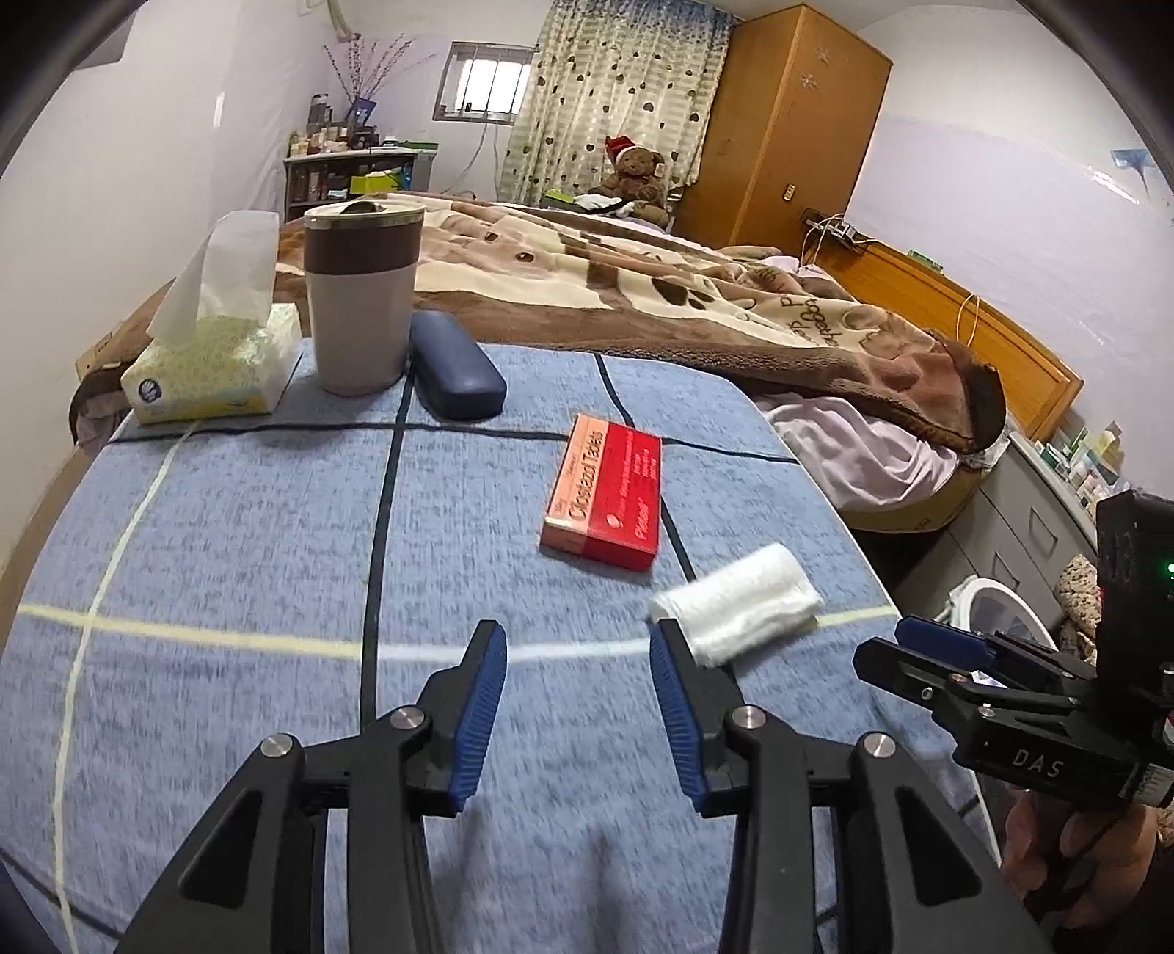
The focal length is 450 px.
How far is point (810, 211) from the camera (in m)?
1.554
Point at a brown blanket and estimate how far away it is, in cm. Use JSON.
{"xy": [536, 276], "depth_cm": 74.3}
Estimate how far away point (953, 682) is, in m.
0.116
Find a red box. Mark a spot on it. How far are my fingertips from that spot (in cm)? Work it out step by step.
Where the fingertips would meet: at (581, 632), depth ≈ 13.1 cm
Red box: at (605, 501), depth ≈ 24.3 cm
Ahead = object depth − fingertip depth = 24.3 − 13.1 = 11.2 cm
Right of the fingertips ≈ 1.3 cm
Down from the fingertips ≈ -4.2 cm
Distance = √(ahead² + right² + down²) = √(11.2² + 1.3² + (-4.2)²) = 12.0 cm
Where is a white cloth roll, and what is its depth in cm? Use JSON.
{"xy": [748, 604], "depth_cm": 21.1}
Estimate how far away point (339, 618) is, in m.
0.175
